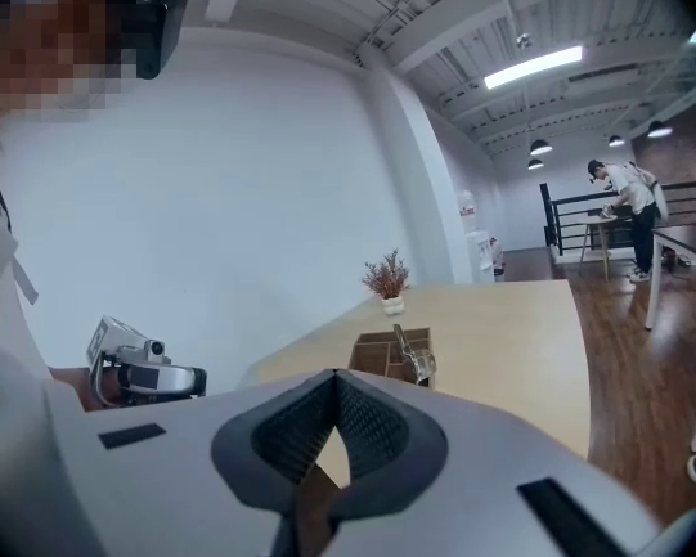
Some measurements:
### What is the distance between the camera and the box located at (381,354)? A rough figure will do.
The camera depth at the box located at (381,354) is 450 millimetres.

### Need the closer of pixel (241,201) and pixel (359,144) to the camera.
Of pixel (241,201) and pixel (359,144), the lower depth value goes to pixel (241,201).

### What distance separates the small potted dry plant located at (384,284) from the camera? A rough figure will do.
Looking through the camera, the small potted dry plant located at (384,284) is about 796 millimetres away.

### What distance is pixel (350,106) from the camera at? A rough figure will do.
The distance from the camera to pixel (350,106) is 1082 millimetres.

